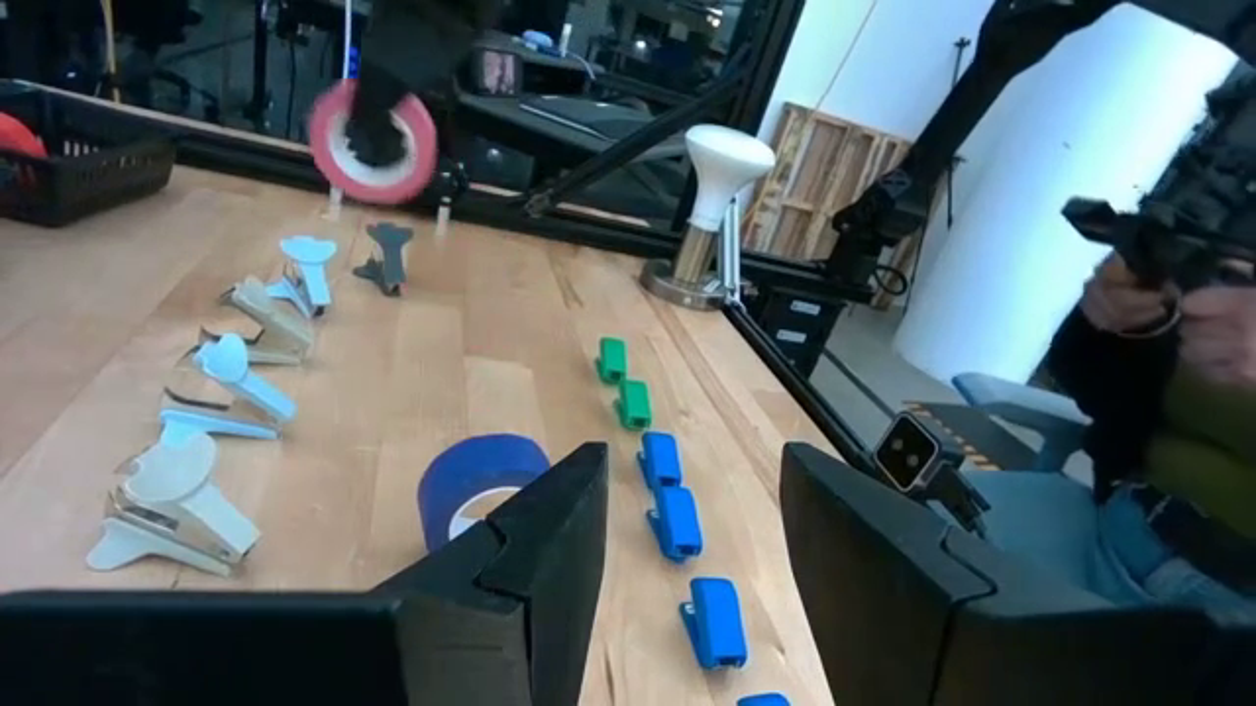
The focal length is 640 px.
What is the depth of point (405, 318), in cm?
48.7
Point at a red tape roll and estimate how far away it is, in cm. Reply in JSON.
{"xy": [377, 185], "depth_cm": 33.6}
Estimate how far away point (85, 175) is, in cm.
45.6
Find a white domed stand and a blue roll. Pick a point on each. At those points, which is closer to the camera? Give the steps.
White domed stand: at (731, 155), depth ≈ 62.9 cm
Blue roll: at (485, 467), depth ≈ 24.7 cm
Comparison: 24.7 < 62.9
Closer to the camera: blue roll
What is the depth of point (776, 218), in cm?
386.1
